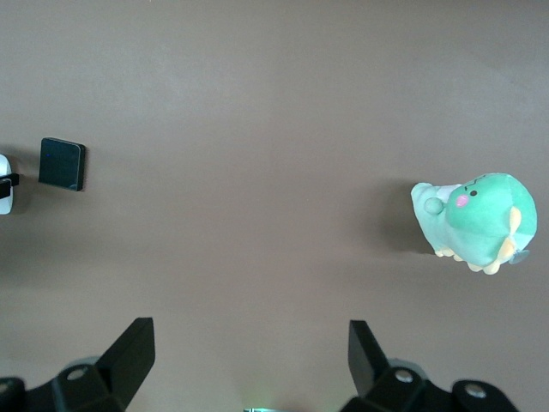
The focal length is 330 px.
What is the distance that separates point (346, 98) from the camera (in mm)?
554

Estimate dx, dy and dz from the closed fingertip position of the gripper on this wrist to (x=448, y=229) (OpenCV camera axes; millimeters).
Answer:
(248, -29, 294)

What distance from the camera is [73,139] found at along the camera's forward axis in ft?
1.93

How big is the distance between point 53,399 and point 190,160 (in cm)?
51.4

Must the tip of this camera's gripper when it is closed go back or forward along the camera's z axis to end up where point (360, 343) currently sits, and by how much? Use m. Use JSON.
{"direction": "back", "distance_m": 0.038}

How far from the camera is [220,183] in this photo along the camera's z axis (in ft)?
1.93

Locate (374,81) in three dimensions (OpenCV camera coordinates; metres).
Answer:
(0.162, -0.207, 0.547)

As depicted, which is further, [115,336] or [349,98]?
[115,336]

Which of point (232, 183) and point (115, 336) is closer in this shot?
point (232, 183)

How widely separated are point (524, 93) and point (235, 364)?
70.4 cm

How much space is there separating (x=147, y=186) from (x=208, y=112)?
0.570 ft

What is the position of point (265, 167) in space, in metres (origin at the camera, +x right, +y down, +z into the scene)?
(-0.020, -0.069, 0.581)

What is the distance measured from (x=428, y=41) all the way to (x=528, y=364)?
0.61 meters

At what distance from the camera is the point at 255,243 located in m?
0.61

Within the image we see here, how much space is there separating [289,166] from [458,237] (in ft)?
0.93

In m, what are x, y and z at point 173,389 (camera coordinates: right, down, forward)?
(-0.209, 0.369, 0.669)

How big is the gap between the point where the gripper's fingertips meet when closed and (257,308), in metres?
0.48

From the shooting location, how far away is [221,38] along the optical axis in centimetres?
54.6

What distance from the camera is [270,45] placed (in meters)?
0.55

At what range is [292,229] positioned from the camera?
59.8 centimetres

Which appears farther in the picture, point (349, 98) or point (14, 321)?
point (14, 321)

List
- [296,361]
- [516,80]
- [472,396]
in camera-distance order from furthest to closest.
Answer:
[296,361] → [516,80] → [472,396]

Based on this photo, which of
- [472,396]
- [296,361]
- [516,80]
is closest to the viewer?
[472,396]

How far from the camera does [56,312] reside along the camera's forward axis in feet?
2.14

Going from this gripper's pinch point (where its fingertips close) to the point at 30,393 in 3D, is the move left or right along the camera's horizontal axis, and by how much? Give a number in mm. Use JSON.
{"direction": "left", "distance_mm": 67}

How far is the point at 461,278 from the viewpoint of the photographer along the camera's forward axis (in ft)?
1.97

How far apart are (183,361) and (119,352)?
606 mm
